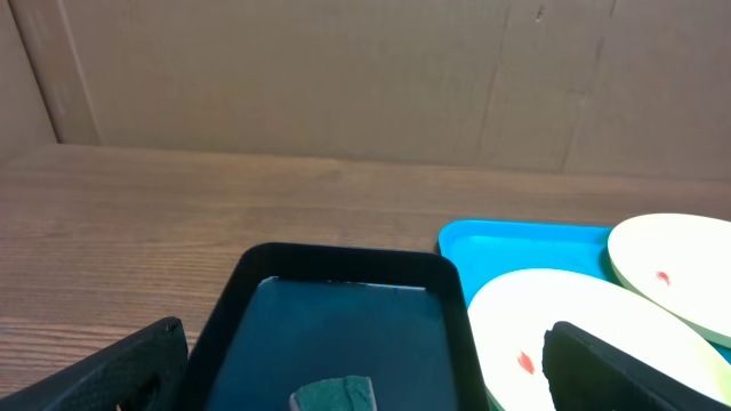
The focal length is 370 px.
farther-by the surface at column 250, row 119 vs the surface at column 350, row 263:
26.8 cm
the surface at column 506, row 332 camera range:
29.9 cm
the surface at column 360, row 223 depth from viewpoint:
45.1 cm
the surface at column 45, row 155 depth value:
57.9 cm
